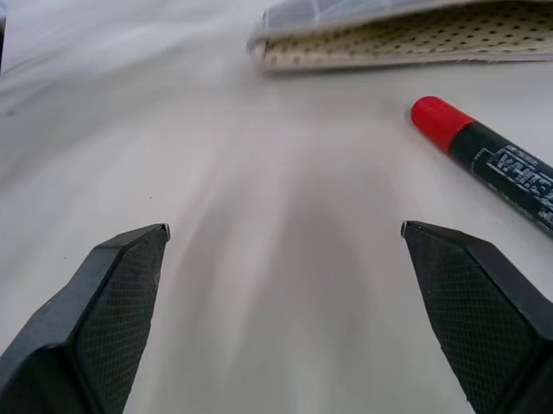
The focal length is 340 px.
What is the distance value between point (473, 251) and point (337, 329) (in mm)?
56

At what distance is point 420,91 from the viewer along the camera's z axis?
0.646 feet

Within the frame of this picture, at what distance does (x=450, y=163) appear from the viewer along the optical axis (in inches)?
6.26

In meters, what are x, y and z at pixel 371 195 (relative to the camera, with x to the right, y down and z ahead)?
(0.044, -0.005, 0.152)

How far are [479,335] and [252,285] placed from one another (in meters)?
0.08

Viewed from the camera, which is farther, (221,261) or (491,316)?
(221,261)

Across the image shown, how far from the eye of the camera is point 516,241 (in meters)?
0.13

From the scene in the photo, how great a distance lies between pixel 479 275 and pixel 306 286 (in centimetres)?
6.8

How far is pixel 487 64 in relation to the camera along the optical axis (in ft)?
0.67

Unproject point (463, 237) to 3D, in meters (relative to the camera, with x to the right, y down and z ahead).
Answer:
(0.044, 0.007, 0.078)

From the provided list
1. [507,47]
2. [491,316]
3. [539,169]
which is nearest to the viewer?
[491,316]

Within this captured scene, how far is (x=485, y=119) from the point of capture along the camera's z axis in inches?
6.94

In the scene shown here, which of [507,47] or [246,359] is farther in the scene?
[507,47]

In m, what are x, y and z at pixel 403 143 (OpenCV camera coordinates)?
(0.066, -0.031, 0.172)

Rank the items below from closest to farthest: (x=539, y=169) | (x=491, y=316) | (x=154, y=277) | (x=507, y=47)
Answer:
(x=491, y=316), (x=154, y=277), (x=539, y=169), (x=507, y=47)

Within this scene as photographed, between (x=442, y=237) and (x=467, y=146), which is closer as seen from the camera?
(x=442, y=237)

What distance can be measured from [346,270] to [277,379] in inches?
1.75

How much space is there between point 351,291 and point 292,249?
0.097 ft

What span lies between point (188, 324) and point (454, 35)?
0.712ft

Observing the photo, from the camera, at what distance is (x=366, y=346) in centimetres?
10.5

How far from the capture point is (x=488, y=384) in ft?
0.21

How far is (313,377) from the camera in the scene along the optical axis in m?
0.10

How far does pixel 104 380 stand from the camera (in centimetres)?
6.1
